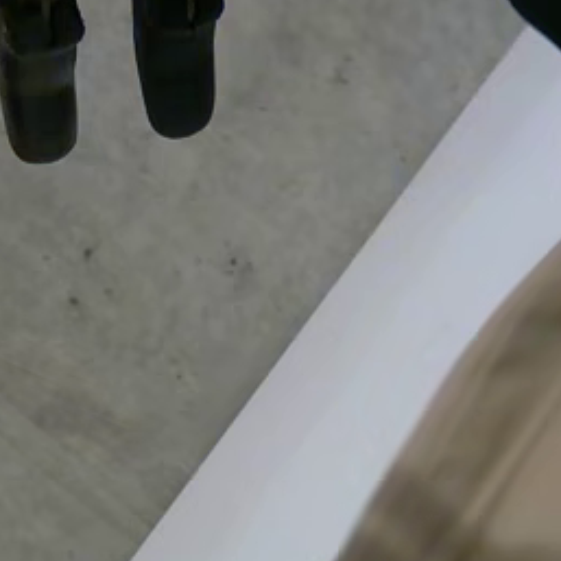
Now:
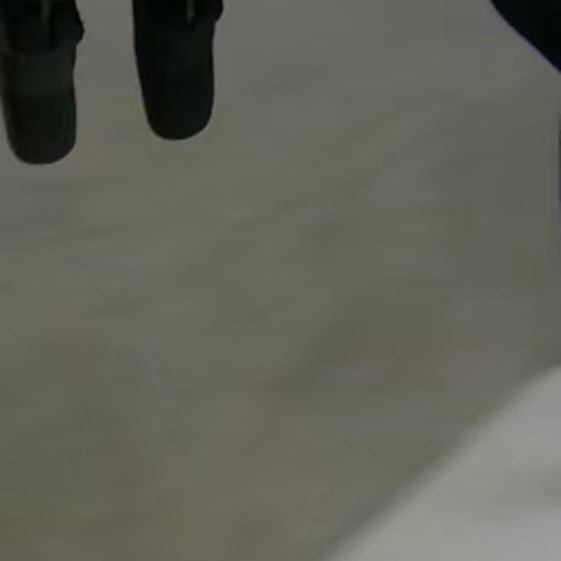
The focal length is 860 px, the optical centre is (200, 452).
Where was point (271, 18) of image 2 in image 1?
out of view
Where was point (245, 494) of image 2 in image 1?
[209, 242]
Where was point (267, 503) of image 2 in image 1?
[236, 245]
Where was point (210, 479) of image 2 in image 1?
[165, 236]
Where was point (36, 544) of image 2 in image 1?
out of view
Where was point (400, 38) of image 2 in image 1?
out of view
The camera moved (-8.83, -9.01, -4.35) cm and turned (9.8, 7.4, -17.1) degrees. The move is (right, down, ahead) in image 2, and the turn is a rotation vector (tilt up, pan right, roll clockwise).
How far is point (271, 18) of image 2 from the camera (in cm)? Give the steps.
Same point in image 1: out of view, so can't triangulate
Depth by eye ≈ 81.0 cm
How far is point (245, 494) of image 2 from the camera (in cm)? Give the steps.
Same point in image 1: (209, 242)
Lens distortion: small
Corrected for the turn = (209, 242) rotated by (-9.8, -7.4, 17.1) degrees = (139, 386)
Shift in y = 386 − 494 = -108 px
Pixels from centre = 386 − 452 = -66 px
Depth = (focal length × move down − pixels from centre × move ahead) ÷ shift = (860 × (-9.01) − (-66) × (-4.35)) ÷ (-108) = (-7748.6 − 287.1) ÷ (-108) = -8035.7 ÷ (-108) = 74.4 cm
